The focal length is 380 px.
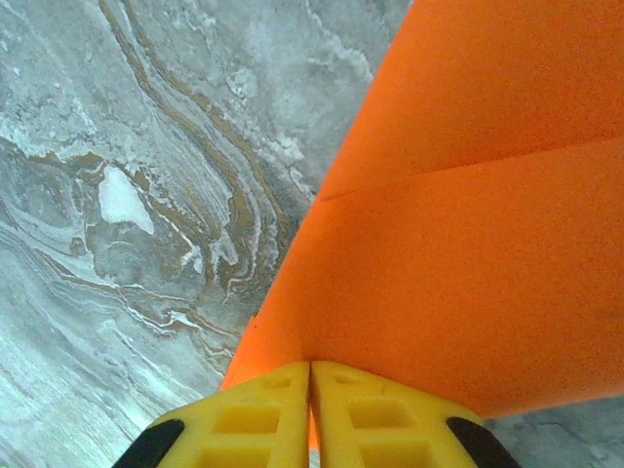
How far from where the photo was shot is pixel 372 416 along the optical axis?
72 mm

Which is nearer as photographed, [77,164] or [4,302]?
[77,164]

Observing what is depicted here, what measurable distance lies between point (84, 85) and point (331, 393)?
3.72 inches

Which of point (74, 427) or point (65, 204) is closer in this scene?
point (65, 204)

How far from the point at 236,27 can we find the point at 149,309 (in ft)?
0.28

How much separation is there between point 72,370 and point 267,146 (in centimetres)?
14.8

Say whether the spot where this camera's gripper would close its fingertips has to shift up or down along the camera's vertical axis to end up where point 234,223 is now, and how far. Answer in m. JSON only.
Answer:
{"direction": "up", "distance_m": 0.038}

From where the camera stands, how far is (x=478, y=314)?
6.5 centimetres

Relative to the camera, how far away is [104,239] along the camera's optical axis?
115 mm

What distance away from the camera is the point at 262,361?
0.314 ft

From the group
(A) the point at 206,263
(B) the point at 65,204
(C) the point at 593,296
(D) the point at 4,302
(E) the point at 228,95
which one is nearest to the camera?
(C) the point at 593,296

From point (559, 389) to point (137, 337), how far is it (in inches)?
4.67

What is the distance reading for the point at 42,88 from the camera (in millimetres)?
104

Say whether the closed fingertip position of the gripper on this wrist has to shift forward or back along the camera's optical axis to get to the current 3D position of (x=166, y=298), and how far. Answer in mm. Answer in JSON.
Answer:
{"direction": "forward", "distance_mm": 18}

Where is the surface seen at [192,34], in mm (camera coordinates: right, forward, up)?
(-24, 75, 40)

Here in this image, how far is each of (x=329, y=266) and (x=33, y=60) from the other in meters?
0.10

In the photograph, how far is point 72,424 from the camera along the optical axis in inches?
7.29

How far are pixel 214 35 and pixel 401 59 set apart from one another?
0.04m

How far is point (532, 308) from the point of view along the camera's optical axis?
6.1 centimetres

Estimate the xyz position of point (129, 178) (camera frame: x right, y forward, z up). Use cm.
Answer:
(-4.8, 10.0, 1.5)

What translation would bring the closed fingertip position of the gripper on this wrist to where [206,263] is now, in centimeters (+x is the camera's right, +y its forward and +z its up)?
(-2.8, 0.4, 2.8)

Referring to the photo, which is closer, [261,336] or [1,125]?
[261,336]

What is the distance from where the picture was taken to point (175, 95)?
83 millimetres

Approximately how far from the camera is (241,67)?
7.3 cm

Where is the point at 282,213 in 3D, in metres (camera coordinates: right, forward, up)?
(-0.007, 0.081, 0.005)

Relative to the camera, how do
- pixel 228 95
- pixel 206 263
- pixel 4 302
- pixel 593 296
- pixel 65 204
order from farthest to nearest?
pixel 4 302, pixel 65 204, pixel 206 263, pixel 228 95, pixel 593 296

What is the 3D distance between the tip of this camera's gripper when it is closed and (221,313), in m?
0.03
